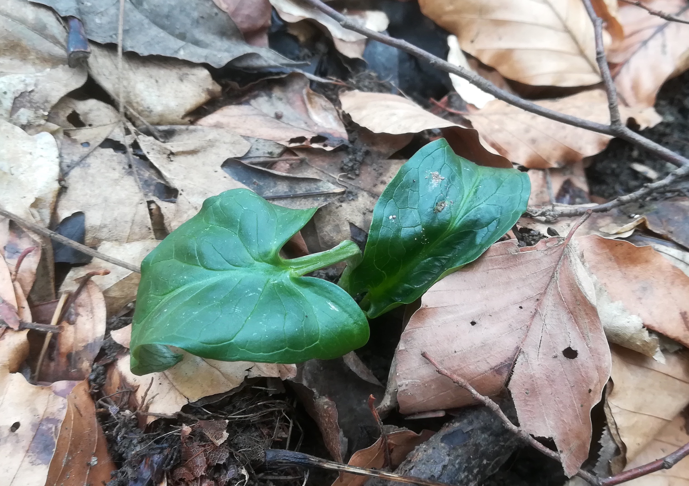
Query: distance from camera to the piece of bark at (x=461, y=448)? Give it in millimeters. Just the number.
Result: 127
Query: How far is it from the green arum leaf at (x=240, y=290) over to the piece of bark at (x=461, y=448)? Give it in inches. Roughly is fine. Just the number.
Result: 3
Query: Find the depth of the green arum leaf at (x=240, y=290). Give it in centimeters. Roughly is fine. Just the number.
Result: 13
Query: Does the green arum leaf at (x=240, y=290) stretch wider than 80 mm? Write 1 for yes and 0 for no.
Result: 0
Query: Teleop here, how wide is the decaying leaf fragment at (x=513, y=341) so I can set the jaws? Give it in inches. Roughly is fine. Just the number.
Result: 2
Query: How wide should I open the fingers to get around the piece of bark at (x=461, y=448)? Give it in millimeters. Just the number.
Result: 18
